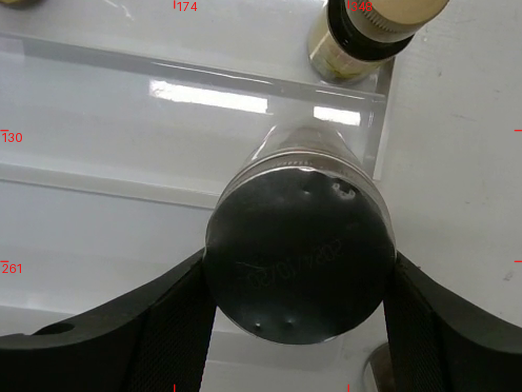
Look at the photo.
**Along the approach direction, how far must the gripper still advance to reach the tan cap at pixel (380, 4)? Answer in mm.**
35 millimetres

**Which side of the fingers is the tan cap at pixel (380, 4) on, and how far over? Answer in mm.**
right: 23 millimetres

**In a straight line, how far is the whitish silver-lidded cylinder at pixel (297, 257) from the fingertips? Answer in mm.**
32 millimetres

